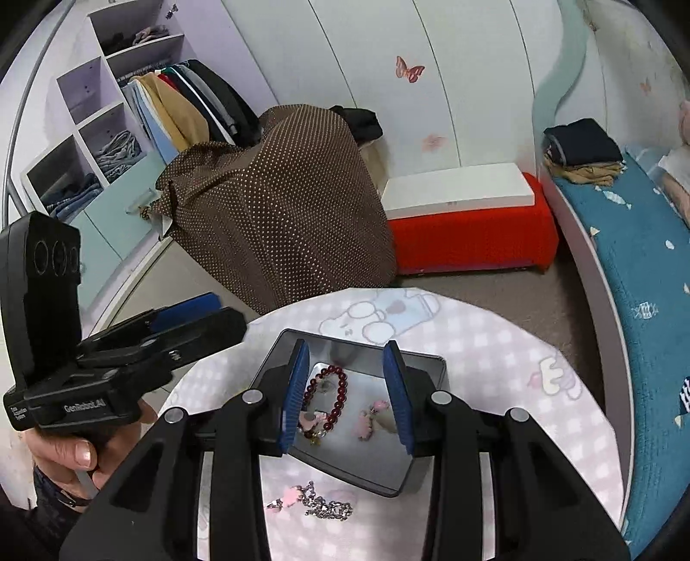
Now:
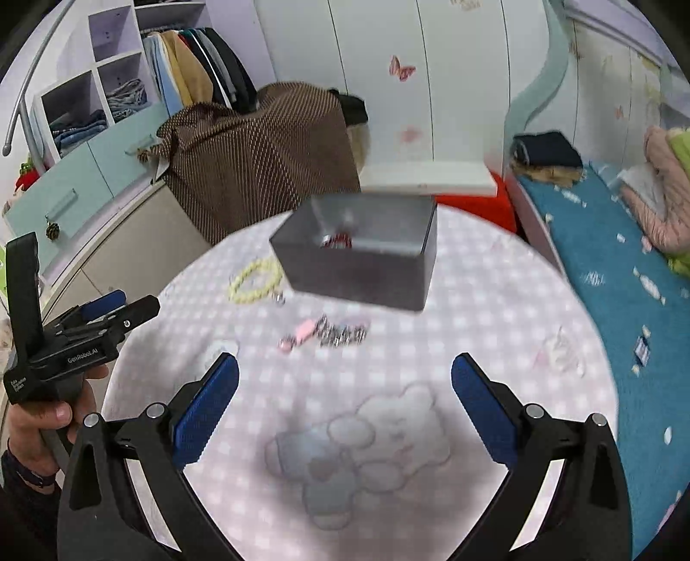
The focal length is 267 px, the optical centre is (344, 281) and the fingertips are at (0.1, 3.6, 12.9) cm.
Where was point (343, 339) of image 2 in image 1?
[328, 512]
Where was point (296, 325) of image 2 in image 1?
[285, 484]
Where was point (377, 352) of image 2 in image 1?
[361, 531]
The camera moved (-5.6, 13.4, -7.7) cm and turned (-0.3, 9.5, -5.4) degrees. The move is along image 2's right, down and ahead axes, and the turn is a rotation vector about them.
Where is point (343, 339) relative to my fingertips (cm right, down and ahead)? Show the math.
Match in image 1: (328, 512)
Lens distortion: too large to triangulate
Depth ≈ 22.9 cm
Right of the camera = (x - centre x) · depth / focal length = (343 - 344) · 22.9 / 267 = -0.1 cm
Down from the camera = (y - centre y) · depth / focal length = (339 - 281) · 22.9 / 267 = 5.0 cm
From the fingertips = (right, down, depth) - fingertips = (-0.1, 5.0, 22.9) - (0.1, 3.6, 12.9) = (-0.2, 1.4, 10.0) cm
If I closed now, would that point be between the fingertips? no
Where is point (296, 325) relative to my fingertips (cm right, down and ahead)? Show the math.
Match in image 1: (285, 484)
Lens distortion: too large to triangulate
Depth ≈ 25.1 cm
Right of the camera ≈ -4.6 cm
Down from the camera ≈ 4.3 cm
From the fingertips = (right, down, depth) - fingertips = (-4.6, 4.3, 25.1) - (0.1, 3.6, 12.9) = (-4.7, 0.7, 12.2) cm
If I closed now, would that point be between the fingertips? no
